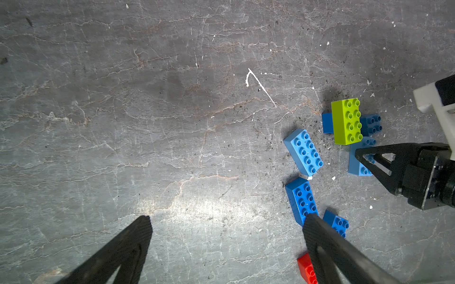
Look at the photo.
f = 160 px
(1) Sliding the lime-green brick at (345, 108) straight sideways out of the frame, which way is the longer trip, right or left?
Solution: left
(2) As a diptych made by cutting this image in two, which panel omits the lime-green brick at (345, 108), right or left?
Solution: left
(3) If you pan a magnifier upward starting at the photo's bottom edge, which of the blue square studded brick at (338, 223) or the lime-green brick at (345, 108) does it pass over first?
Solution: the blue square studded brick
